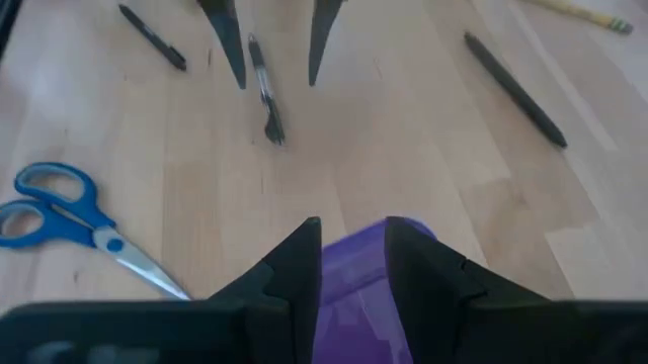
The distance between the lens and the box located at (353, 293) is 22.9 centimeters.
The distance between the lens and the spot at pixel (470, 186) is 25.9 centimeters.
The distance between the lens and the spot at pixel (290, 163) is 27.8 centimeters.
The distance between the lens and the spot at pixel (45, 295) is 23.7 centimeters.
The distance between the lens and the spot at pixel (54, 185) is 27.8 centimeters.
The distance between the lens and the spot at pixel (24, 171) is 27.4 centimeters.
